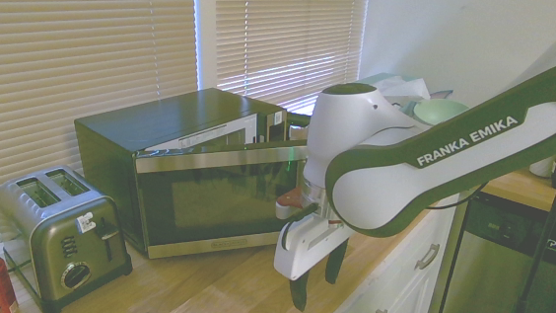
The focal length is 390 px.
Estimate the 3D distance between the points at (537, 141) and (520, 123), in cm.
1.9
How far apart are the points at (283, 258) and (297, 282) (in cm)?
8.1
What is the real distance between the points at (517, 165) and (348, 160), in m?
0.142
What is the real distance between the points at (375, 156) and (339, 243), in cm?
25.6
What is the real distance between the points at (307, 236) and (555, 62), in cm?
31.9
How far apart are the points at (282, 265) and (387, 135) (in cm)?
22.2
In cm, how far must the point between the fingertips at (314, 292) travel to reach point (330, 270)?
4.7
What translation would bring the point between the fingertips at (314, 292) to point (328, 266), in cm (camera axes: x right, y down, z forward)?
2.6, -3.9, 1.7
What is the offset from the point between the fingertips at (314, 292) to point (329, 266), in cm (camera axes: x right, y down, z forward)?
2.8, -4.0, 1.5
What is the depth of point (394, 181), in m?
0.370
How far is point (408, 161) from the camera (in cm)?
36.2
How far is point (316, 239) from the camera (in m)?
0.546
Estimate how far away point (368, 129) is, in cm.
47.9
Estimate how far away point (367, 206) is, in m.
0.386
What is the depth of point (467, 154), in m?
0.334
